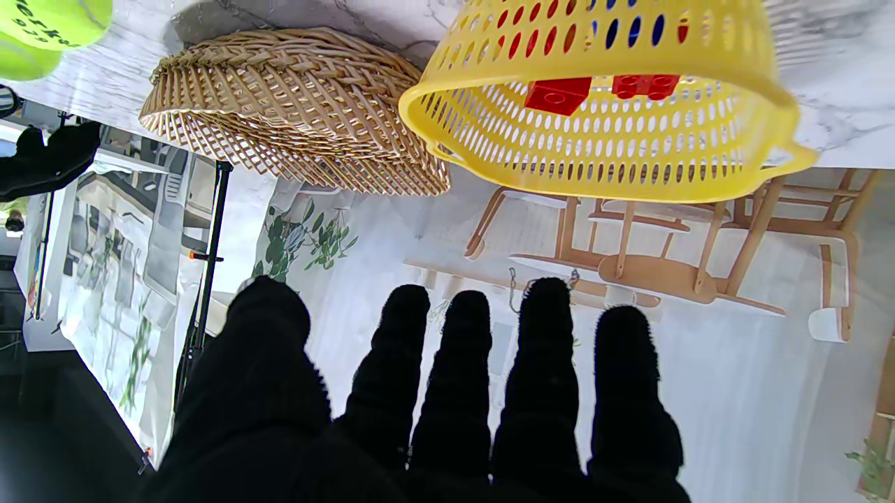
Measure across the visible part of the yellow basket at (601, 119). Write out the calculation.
Physical size ≈ 14.6 cm
Edge pixels: (398, 101), (798, 101)
Size in pixels = 798 − 398 = 400 px
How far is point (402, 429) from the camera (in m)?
0.108
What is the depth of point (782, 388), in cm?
56.1
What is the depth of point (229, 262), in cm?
120.9
